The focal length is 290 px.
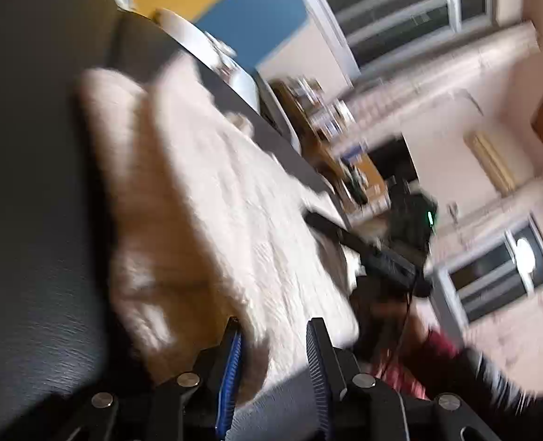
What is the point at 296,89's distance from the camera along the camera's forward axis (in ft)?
4.88

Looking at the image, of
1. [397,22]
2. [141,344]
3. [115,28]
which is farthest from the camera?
[397,22]

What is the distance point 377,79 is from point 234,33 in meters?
1.22

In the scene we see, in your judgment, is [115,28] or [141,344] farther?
[115,28]

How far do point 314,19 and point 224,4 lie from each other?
697 mm

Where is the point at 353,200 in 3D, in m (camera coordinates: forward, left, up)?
(2.025, -0.585, 0.147)

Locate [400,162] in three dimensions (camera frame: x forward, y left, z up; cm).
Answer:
(263.5, -126.9, 59.3)

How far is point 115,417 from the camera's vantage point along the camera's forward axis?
58 millimetres

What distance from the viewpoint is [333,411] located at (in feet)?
0.22

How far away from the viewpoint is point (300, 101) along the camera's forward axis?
1.51m

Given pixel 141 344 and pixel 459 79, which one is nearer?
pixel 141 344

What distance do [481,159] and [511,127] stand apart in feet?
2.28

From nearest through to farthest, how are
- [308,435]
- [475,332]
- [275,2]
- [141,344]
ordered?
[141,344], [308,435], [275,2], [475,332]

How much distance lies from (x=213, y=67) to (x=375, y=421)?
0.93m

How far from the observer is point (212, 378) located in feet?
0.26

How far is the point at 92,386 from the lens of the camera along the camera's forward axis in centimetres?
8.3

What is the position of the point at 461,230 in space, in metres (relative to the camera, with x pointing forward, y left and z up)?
(2.671, -2.075, -0.061)

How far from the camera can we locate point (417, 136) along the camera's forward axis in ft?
8.33

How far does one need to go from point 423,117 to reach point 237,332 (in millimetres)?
2808

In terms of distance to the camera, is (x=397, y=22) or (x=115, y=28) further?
(x=397, y=22)

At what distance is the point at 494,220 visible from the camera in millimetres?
2470

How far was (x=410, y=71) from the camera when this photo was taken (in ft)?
5.35

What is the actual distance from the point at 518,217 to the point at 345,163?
87.87 inches
